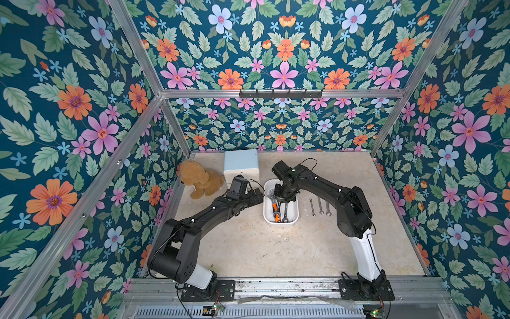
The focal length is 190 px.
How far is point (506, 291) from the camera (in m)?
0.57
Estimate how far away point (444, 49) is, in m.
0.77
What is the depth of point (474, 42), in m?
0.66
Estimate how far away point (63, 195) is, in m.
0.54
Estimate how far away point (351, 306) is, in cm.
70.6
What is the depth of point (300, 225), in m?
0.92
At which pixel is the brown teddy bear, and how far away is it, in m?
(204, 181), 0.922 m
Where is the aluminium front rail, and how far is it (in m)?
(137, 298), 0.740 m
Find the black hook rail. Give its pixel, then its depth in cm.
(289, 95), 94.0 cm
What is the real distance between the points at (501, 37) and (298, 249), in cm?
97.1
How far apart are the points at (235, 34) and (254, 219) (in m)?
0.80
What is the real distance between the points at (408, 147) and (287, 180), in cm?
68.6
